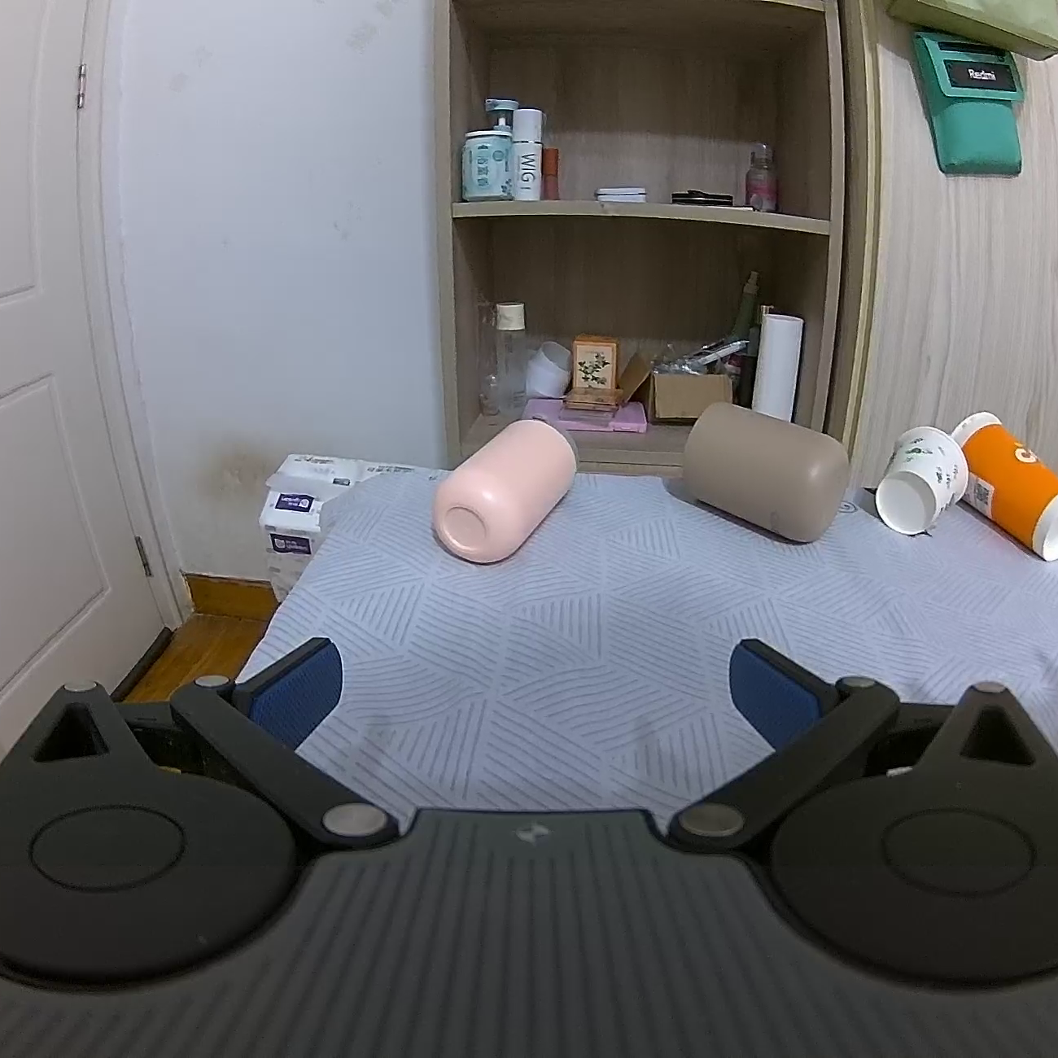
- Would the pink cup at (x=504, y=492) go between two walls 30 mm apart? Answer in JSON.
- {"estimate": false}
- Tell me the distance between the camera and the orange paper cup at (x=1019, y=486). [mm] Answer in JSON.
- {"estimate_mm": 378}
- I'd like to know which is nearer the camera: the open wooden shelf at (x=640, y=212) or the pink cup at (x=504, y=492). Answer in JSON.
- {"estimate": "pink cup"}
- Say which is nearer to the lens: the taupe cup at (x=766, y=470) or the table at (x=603, y=618). Answer in JSON.
- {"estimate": "table"}
